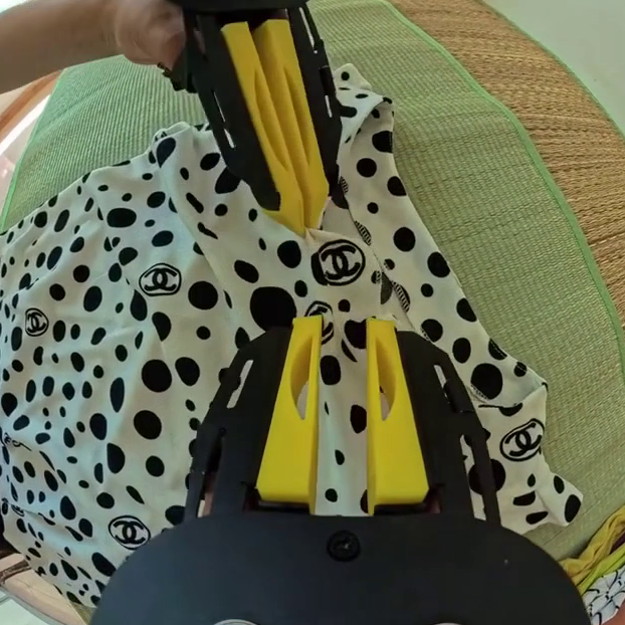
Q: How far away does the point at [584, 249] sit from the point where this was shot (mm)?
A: 202 millimeters
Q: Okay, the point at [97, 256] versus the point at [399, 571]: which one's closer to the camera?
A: the point at [399, 571]
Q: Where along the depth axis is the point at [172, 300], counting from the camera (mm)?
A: 206 millimeters
